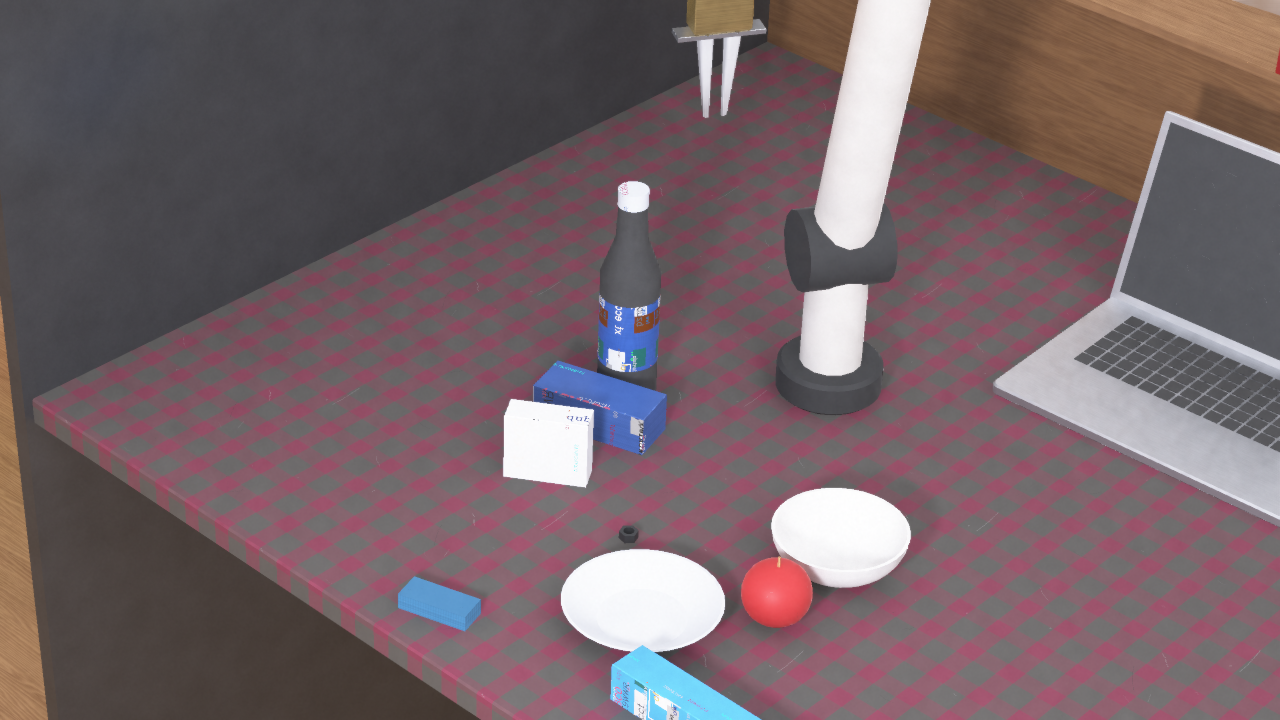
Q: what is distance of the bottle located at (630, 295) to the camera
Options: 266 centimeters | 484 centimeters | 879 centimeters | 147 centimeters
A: 266 centimeters
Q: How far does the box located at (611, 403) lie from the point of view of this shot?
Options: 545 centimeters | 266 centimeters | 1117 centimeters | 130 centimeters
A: 266 centimeters
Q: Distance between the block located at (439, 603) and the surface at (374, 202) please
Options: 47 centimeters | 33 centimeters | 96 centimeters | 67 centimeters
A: 67 centimeters
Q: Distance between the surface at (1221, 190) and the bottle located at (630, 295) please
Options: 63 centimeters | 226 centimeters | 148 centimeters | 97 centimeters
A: 63 centimeters
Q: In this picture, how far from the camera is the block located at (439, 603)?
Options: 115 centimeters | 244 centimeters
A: 244 centimeters
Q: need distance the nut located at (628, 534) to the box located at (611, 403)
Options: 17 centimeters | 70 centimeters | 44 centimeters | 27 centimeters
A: 17 centimeters
